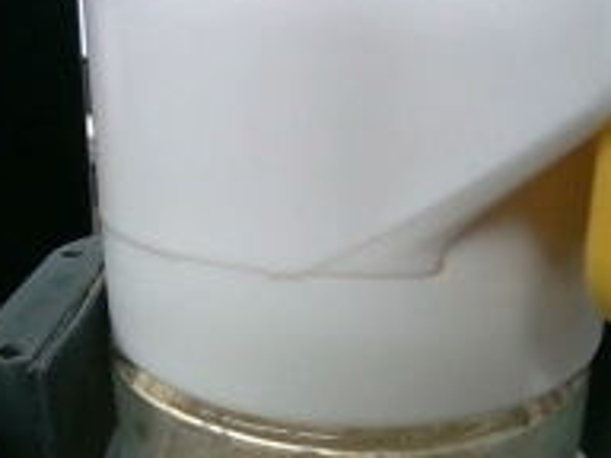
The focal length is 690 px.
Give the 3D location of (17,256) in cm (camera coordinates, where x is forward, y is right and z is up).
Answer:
(149.6, -63.5, -6.0)

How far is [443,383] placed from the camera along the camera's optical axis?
0.059 m

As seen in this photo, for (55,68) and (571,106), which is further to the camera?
(55,68)

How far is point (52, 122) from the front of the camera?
1.490m

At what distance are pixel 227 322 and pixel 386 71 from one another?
0.025 metres

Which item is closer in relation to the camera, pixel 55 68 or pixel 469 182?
pixel 469 182

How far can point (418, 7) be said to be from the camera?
0.047 meters

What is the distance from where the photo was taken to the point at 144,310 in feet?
0.216

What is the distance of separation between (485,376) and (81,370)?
4.4 centimetres

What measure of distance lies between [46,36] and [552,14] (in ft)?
5.054

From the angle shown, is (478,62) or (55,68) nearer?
(478,62)

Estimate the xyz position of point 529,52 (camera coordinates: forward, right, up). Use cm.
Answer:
(4.7, 1.5, 1.2)

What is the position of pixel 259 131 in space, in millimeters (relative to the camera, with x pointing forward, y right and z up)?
(53, -4, 7)

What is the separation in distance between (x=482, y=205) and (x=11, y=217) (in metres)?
1.547

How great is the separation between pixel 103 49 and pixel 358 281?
3.0 centimetres

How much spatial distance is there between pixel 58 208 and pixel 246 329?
1.606 m

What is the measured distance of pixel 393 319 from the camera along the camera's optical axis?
0.057m

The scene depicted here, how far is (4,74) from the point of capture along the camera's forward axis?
1.367 metres

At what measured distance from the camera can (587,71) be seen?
0.047m

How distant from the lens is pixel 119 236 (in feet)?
0.219

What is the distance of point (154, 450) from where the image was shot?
0.071m
